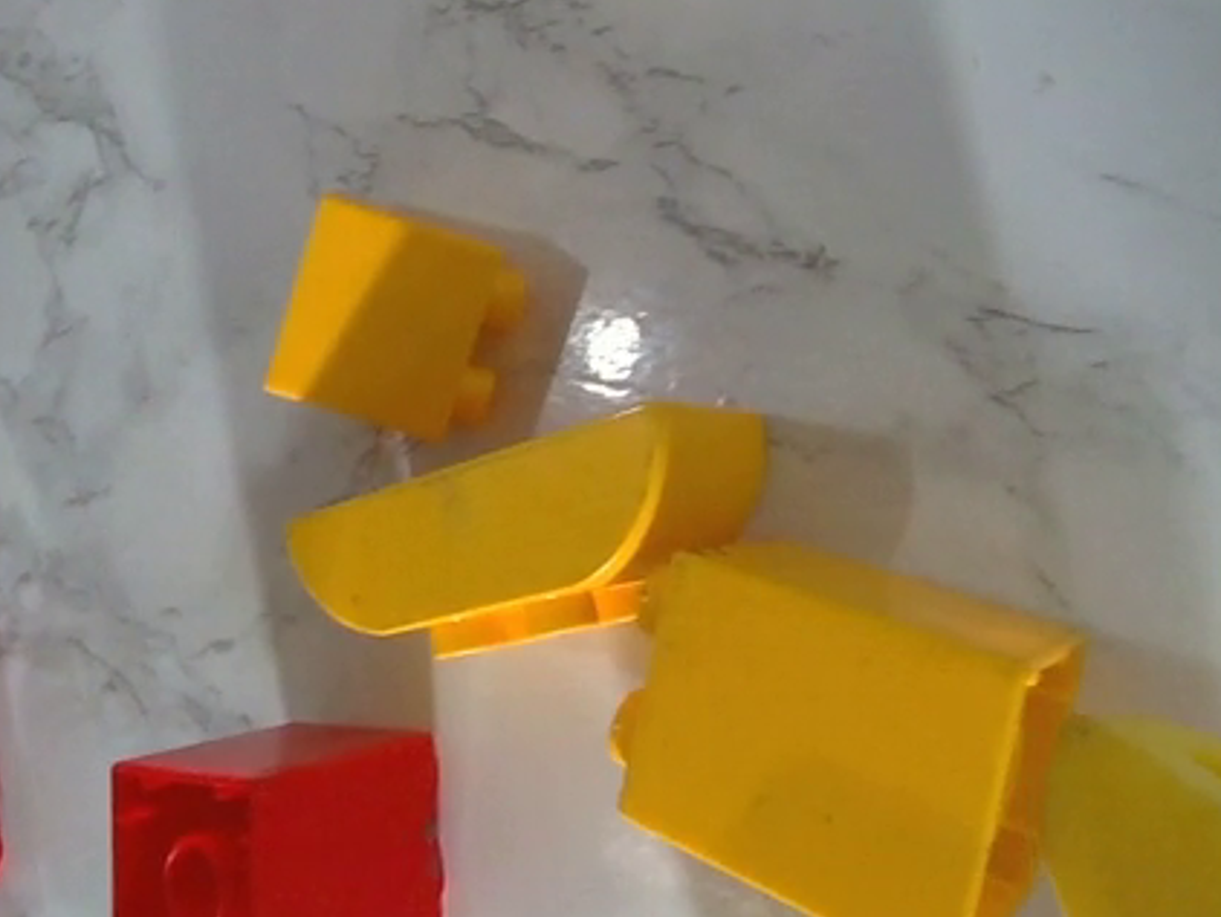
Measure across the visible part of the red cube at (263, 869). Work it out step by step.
Physical size ≈ 4.9 cm
Endpoints: (115, 872), (442, 866)
Apparent size = √((442 − 115)² + (872 − 866)²) = 327 px
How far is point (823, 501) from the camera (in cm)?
15.1
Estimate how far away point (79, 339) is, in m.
0.259
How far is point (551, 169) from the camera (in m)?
0.184
